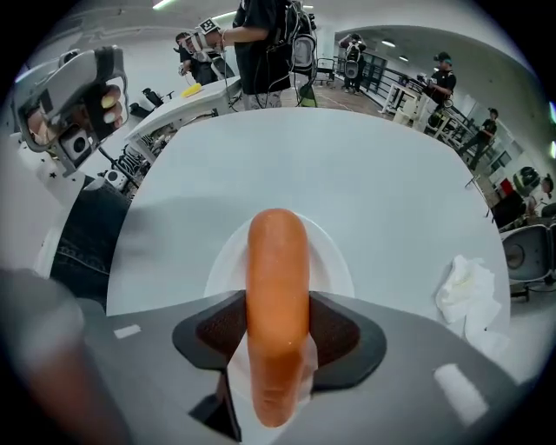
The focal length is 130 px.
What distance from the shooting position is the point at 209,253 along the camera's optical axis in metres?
0.137

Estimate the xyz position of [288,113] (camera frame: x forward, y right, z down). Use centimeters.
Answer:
(26.9, 2.6, -27.0)

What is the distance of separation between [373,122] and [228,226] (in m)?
0.423

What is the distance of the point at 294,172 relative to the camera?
179mm

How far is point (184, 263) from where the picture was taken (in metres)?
0.133

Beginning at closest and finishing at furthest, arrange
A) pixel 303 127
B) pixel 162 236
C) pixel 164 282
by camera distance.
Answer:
pixel 164 282, pixel 162 236, pixel 303 127

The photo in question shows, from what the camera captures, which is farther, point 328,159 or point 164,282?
point 328,159

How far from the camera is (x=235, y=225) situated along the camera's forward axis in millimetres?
150

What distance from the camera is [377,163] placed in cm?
18.2

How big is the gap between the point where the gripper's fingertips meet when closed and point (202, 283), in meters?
0.077

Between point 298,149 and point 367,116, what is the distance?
28.0 centimetres

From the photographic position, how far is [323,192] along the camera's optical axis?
0.161 metres

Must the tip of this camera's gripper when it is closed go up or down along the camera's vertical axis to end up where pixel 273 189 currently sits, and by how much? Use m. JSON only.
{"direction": "up", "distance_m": 0.097}

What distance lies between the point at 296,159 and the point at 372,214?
0.437 ft

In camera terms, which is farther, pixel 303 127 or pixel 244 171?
pixel 303 127

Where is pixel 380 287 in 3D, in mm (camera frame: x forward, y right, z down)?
(108, 106, 66)

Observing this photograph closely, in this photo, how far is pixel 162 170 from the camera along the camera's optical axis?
214 mm

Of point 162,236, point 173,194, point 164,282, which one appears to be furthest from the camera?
point 173,194

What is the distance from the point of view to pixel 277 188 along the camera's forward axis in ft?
0.553

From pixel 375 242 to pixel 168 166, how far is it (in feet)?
1.255

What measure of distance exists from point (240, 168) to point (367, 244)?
0.660 feet

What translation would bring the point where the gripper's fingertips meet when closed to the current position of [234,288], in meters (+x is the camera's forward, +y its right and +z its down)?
(0.023, -0.039, 0.017)

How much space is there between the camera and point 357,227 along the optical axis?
138 millimetres

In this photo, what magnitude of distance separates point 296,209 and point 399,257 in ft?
0.442

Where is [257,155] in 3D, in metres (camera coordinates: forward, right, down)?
(0.202, -0.034, -0.112)

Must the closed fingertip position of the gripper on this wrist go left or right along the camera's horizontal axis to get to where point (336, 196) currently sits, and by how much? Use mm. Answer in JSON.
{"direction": "right", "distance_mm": 81}

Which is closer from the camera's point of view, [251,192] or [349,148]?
[251,192]
